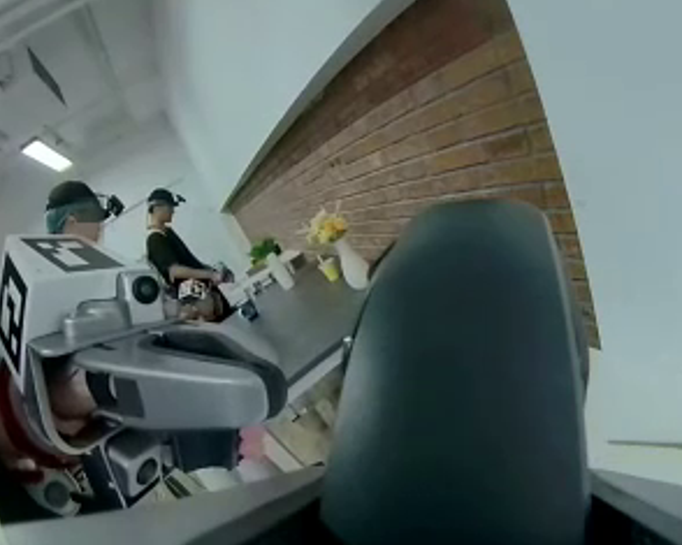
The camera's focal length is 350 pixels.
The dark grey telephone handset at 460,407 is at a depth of 2.9 in.
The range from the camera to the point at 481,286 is 3.5 in.
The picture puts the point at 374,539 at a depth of 2.7 in.
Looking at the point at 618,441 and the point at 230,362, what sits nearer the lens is the point at 230,362.
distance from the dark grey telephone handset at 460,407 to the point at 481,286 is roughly 1.3 in
